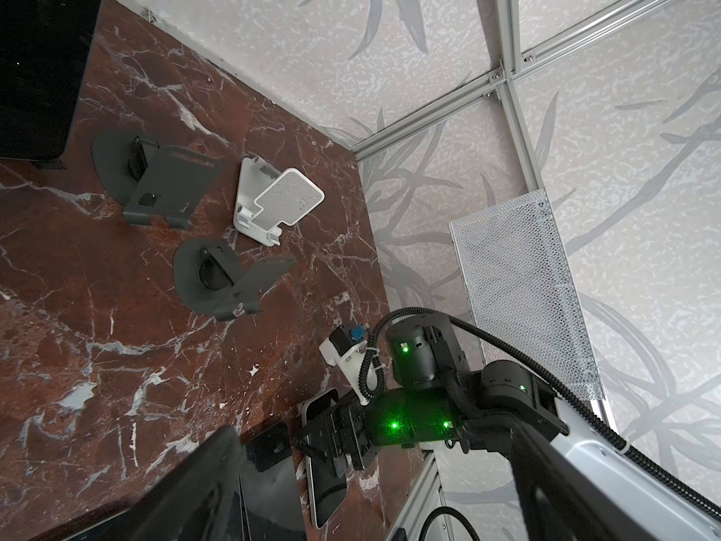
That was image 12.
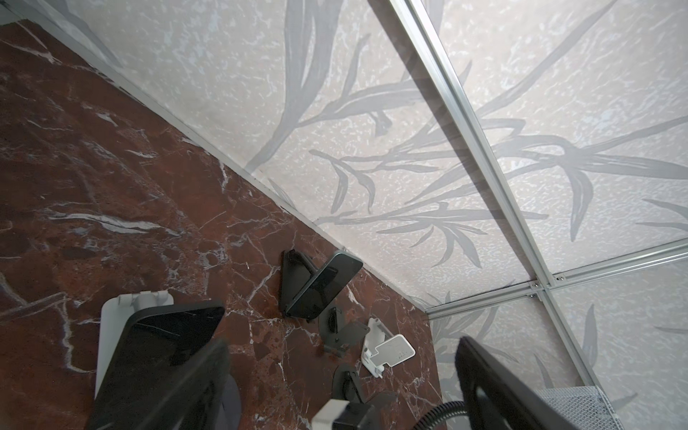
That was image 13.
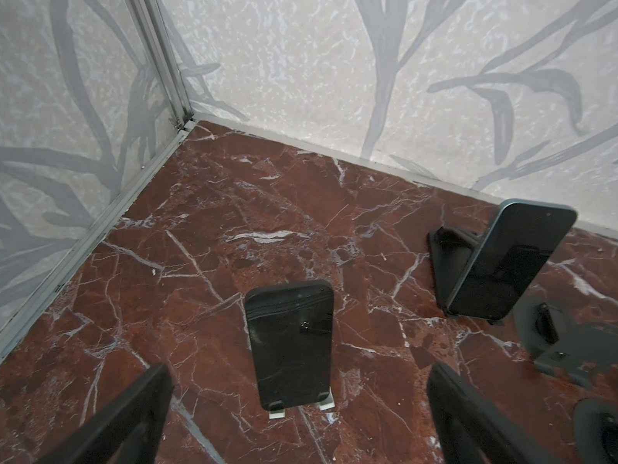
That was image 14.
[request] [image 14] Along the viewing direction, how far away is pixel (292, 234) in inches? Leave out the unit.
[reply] 15.5
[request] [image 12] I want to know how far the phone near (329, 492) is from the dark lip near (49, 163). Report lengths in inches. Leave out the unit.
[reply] 17.1
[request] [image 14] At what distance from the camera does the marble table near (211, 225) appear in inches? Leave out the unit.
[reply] 15.5
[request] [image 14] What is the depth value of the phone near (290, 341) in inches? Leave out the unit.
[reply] 8.9
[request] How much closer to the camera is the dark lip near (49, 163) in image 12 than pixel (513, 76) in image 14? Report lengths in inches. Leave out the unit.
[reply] 4.2
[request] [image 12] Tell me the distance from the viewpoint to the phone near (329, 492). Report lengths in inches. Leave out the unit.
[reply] 16.1
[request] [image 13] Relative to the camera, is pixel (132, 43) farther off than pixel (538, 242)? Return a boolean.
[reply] False
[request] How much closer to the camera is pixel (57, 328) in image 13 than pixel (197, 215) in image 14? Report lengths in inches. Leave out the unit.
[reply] 6.4
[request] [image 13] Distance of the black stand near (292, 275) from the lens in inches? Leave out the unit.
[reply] 18.6
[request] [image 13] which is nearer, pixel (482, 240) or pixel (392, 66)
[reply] pixel (392, 66)
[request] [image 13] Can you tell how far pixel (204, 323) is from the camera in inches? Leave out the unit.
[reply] 8.6
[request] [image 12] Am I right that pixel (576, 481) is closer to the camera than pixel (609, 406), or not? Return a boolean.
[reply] True
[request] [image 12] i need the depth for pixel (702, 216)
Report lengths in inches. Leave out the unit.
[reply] 19.3
